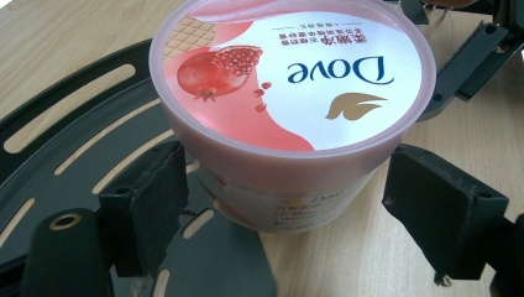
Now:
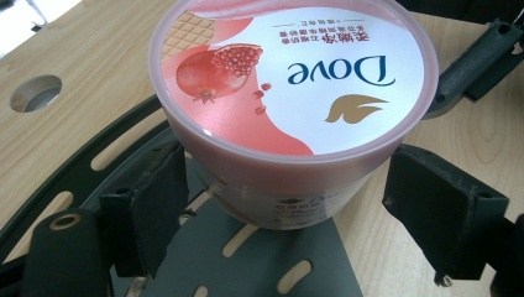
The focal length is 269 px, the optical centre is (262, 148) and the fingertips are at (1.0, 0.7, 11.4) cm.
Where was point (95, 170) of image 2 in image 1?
[11, 152]
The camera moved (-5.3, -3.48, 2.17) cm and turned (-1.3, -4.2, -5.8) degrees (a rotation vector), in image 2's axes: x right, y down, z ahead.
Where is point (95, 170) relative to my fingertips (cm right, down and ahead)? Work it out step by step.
Same point in image 1: (11, 152)
Lens distortion: small
Corrected for the turn = (11, 152) rotated by (1.3, 4.2, 5.8) degrees = (46, 123)
Parallax in x = 46 − 95 = -49 px
Pixels from centre = 46 − 262 = -216 px
Depth = (focal length × move right − pixels from centre × move ahead) / parallax = (269 × (-5.3) − (-216) × 2.17) / (-49) = (-1425.7 − (-468.72)) / (-49) = -956.98 / (-49) = 19.5 cm
Right of the camera = (x − centre x) × depth / focal length = (95 − 262) × 19.5 / 269 = -12.1 cm
Down from the camera = (y − centre y) × depth / focal length = (170 − 148) × 19.5 / 269 = 1.6 cm
Offset = (right, down, depth) − fingertips = (-12.1, 1.6, 19.5) − (1.0, 0.7, 11.4) = (-13.1, 0.9, 8.1) cm
If I closed now, would that point be between the fingertips? no
